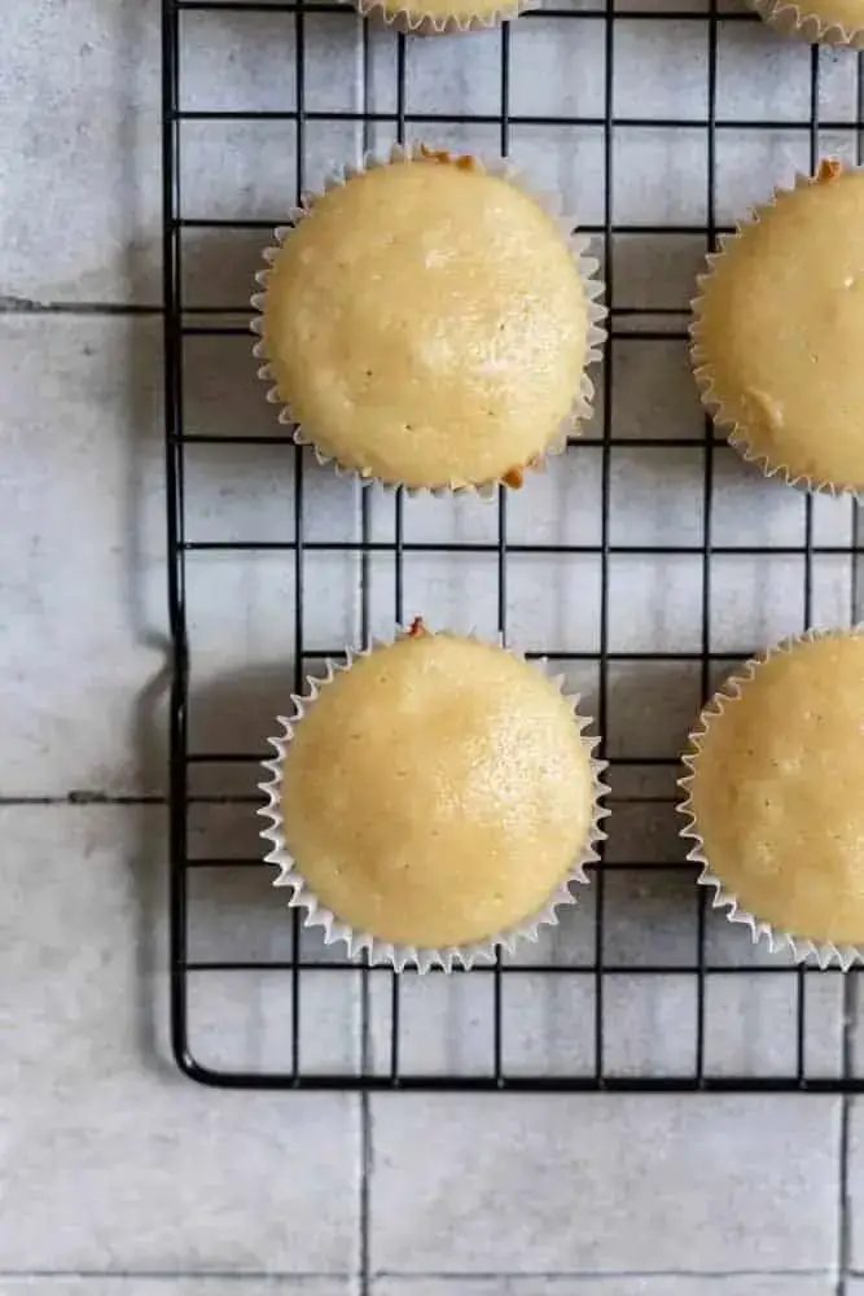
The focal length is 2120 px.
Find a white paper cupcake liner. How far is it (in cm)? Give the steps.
Position in the image: (579, 261)
Edges: (253, 300), (605, 336)
Size in the image = sqrt((605 - 253)^2 + (336 - 300)^2) = 354 px
Real size: about 7.0 cm
Distance = focal length * real size / size in the image = 2120 * 7.0 / 354 = 41.9 cm
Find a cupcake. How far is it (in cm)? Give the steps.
Position in the image: (432, 801)
Edges: (276, 884), (582, 718)
Size in the image = sqrt((582 - 276)^2 + (884 - 718)^2) = 348 px
Real size: about 6.7 cm
Distance = focal length * real size / size in the image = 2120 * 6.7 / 348 = 40.8 cm
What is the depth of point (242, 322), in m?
0.44
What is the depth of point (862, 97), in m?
0.44
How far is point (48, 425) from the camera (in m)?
0.44
